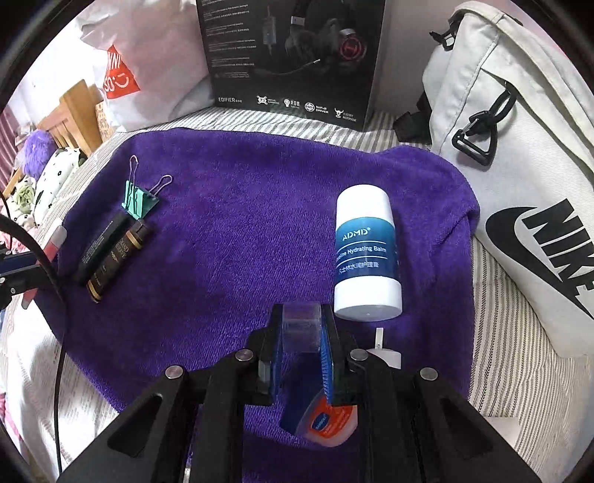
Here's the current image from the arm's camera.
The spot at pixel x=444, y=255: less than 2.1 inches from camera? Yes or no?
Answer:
no
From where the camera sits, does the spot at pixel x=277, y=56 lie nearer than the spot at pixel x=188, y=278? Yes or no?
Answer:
no
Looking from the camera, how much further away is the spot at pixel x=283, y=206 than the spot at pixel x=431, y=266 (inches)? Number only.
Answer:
1.2
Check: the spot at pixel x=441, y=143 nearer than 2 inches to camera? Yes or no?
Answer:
no
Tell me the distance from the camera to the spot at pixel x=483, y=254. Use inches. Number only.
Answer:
6.0
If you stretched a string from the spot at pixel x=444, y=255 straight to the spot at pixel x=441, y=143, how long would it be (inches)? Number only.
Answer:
3.6
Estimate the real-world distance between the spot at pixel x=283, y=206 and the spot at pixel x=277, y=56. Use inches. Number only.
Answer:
7.0
